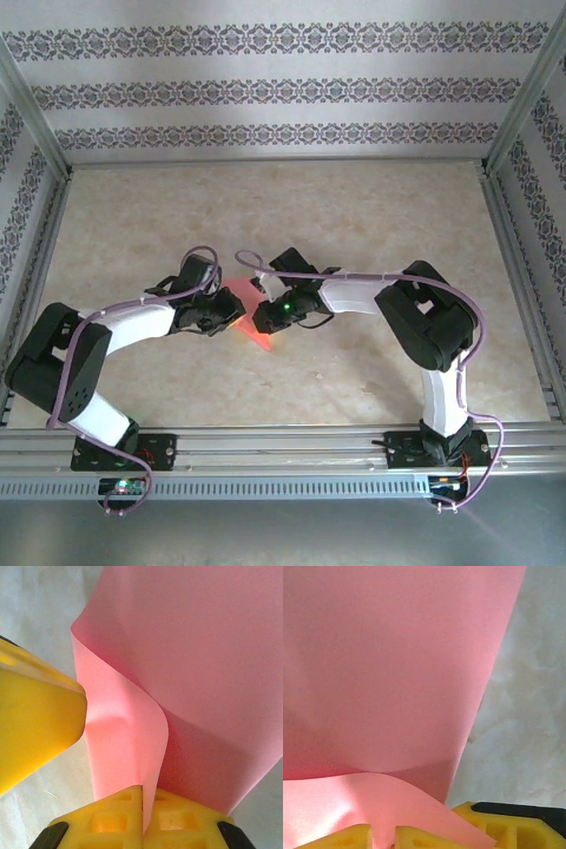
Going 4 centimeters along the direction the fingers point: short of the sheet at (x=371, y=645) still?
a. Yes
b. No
b

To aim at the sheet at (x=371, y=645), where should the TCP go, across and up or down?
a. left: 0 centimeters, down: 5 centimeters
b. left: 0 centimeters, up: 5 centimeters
b

